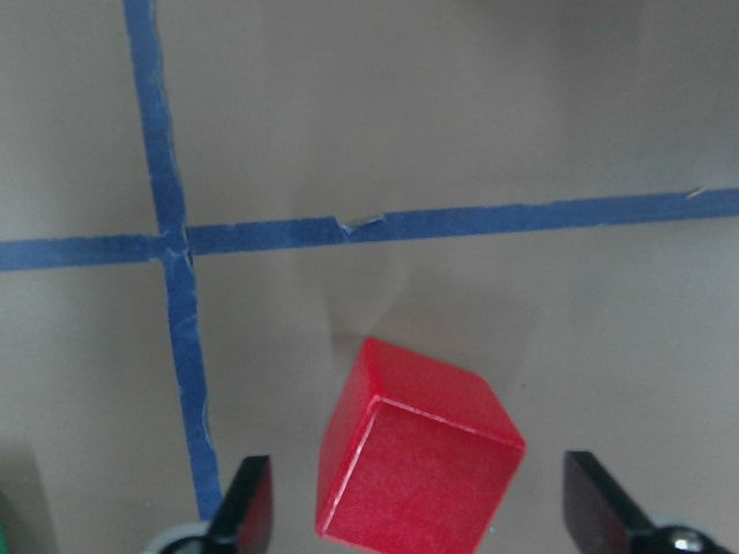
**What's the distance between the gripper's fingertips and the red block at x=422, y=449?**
0.4 in

